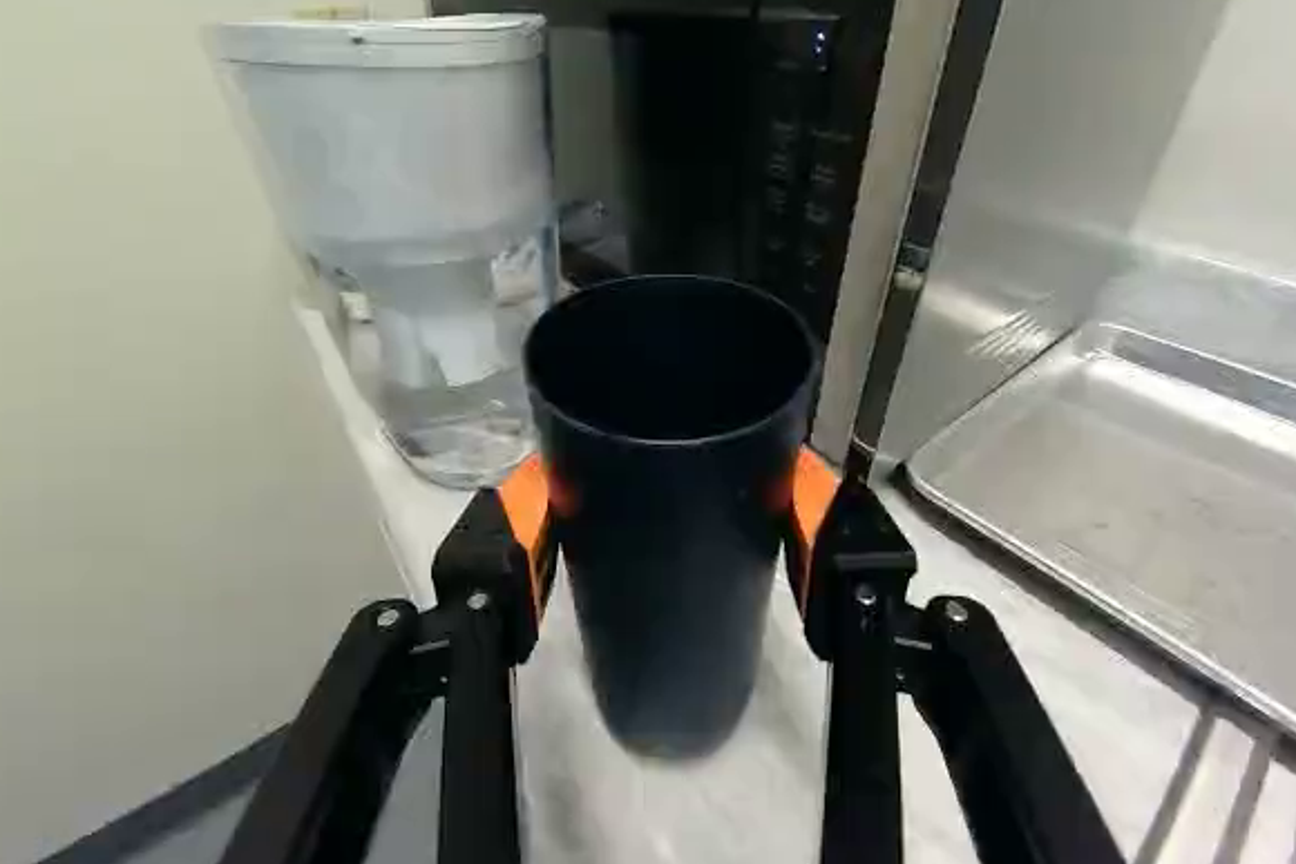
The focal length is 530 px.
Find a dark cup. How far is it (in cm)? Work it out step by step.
Position in the image: (673, 380)
Opposite edges: (671, 277), (671, 755)
Apparent size = 755 - 277 = 478 px
Real size: about 17.0 cm
Distance = focal length * real size / apparent size = 530 * 17.0 / 478 = 18.8 cm
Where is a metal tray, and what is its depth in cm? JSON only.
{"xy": [1174, 481], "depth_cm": 35.5}
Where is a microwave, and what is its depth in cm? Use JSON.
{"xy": [877, 54], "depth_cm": 18.6}
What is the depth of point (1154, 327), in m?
0.465
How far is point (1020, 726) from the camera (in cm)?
9.4
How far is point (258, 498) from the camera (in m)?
0.717
